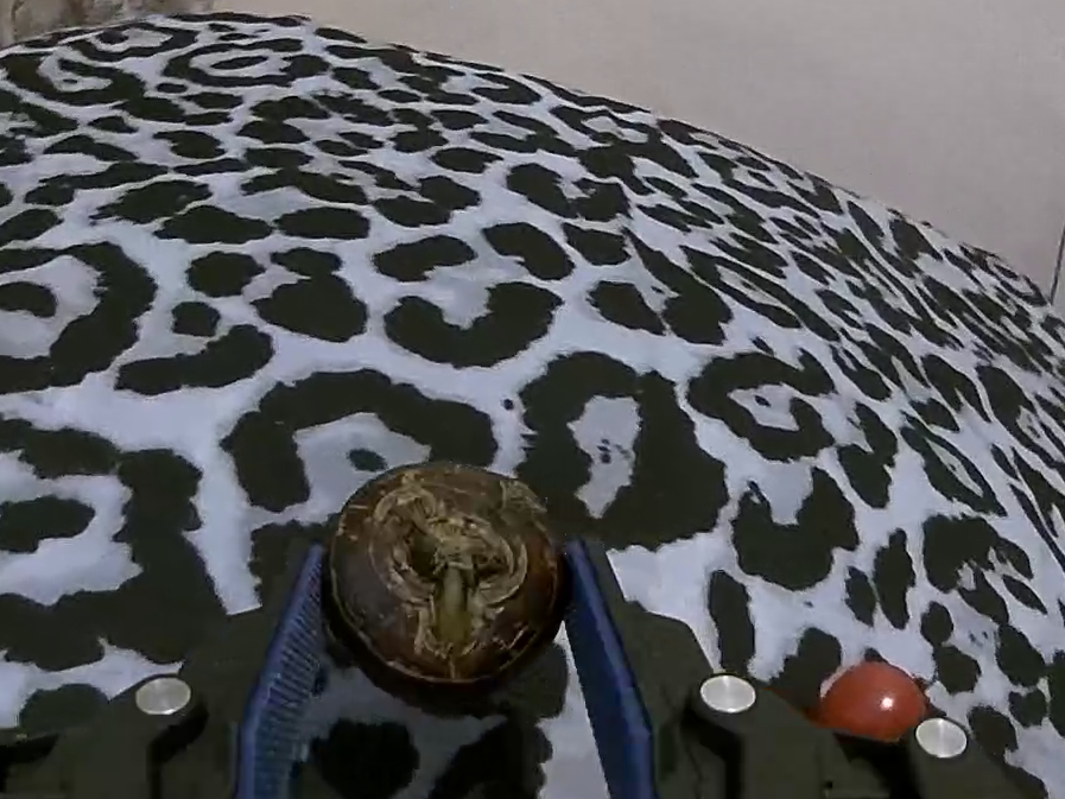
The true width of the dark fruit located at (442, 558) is 36 mm.
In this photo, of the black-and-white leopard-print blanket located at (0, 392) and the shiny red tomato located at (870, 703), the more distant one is the black-and-white leopard-print blanket.
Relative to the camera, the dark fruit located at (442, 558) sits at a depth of 106 mm.
